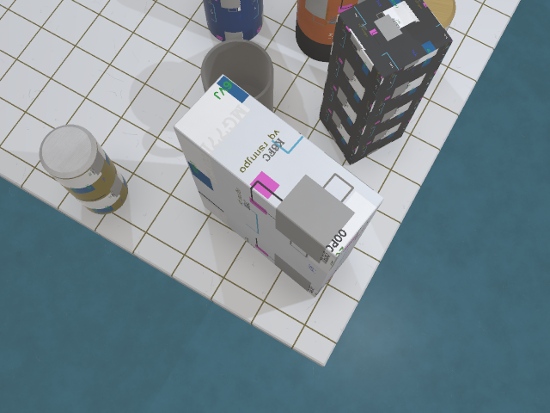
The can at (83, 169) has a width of 2in.
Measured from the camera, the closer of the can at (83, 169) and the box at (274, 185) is the box.
